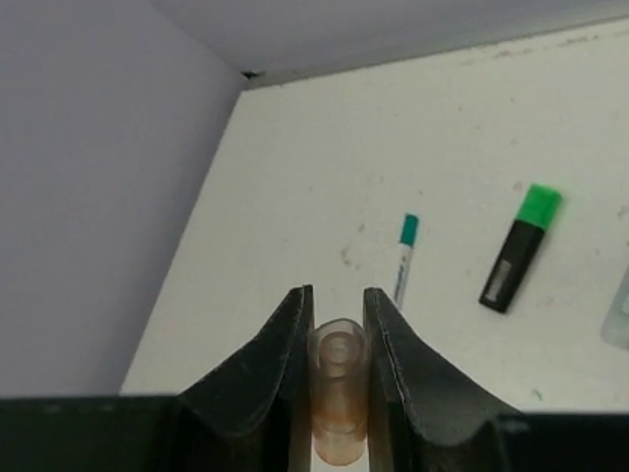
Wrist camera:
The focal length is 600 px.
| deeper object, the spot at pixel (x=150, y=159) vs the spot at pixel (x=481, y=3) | The spot at pixel (x=150, y=159) |
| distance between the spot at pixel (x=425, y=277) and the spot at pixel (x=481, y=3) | 278 mm |
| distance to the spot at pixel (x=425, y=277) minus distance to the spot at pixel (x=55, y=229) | -214 mm |
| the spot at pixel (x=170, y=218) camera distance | 840 mm |
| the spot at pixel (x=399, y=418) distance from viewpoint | 73 mm |
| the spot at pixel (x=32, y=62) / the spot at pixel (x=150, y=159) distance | 186 mm |
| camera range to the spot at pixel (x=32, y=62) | 702 mm |
